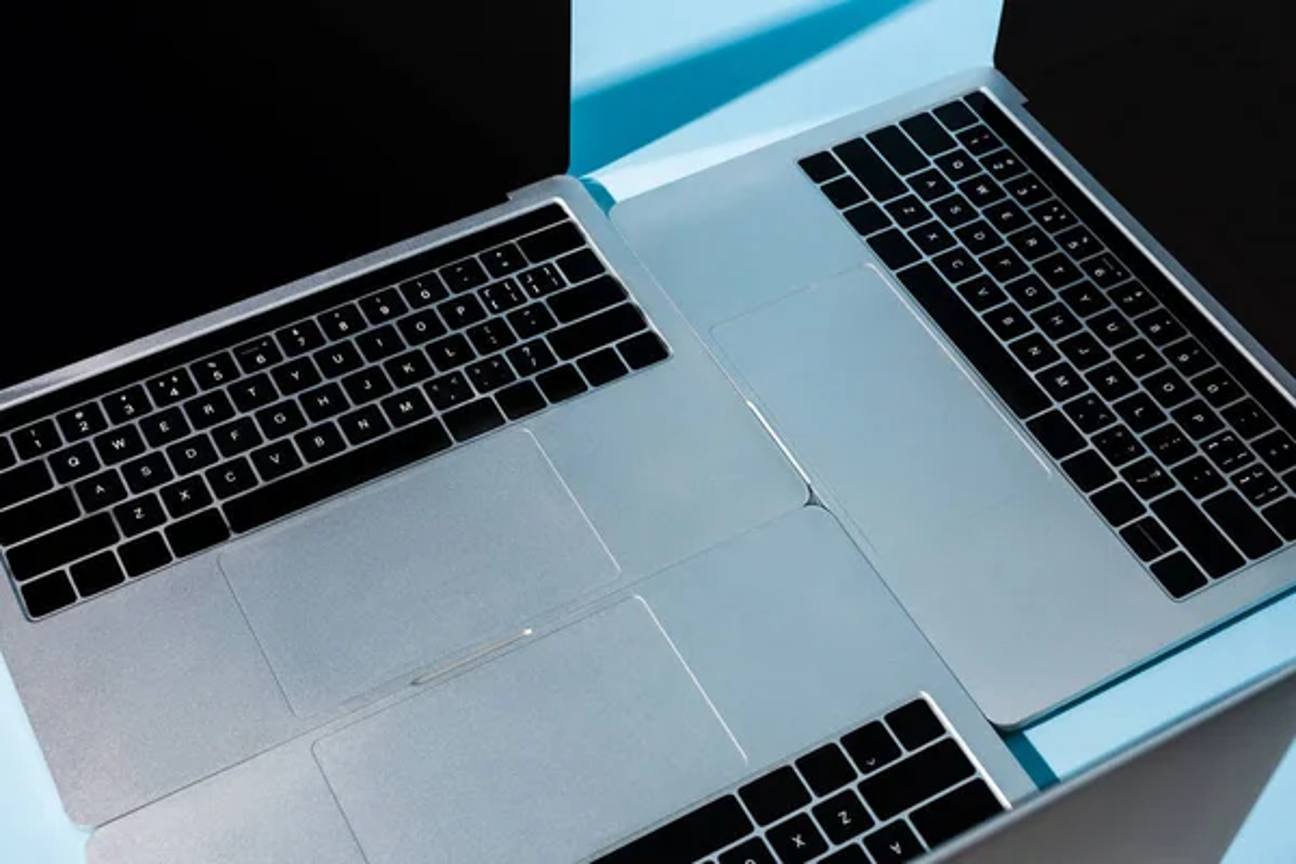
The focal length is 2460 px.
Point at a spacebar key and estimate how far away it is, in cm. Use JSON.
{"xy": [335, 476], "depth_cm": 94.4}
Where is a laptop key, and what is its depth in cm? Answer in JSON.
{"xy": [975, 342], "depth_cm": 99.5}
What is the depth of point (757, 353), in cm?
99.3
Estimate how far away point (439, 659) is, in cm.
90.1
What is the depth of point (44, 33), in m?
0.865
